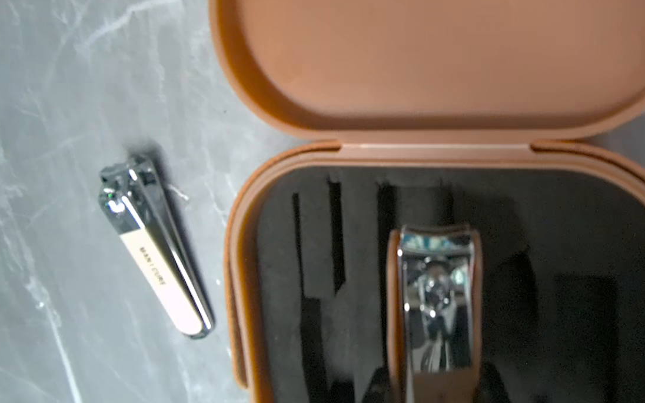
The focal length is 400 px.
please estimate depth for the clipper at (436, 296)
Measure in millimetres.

78 millimetres

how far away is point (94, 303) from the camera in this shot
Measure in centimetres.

16.6 centimetres

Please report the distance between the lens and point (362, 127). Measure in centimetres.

9.4 centimetres

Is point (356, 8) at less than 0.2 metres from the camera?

yes

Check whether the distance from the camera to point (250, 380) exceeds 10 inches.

no

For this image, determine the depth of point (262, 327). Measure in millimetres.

121 millimetres

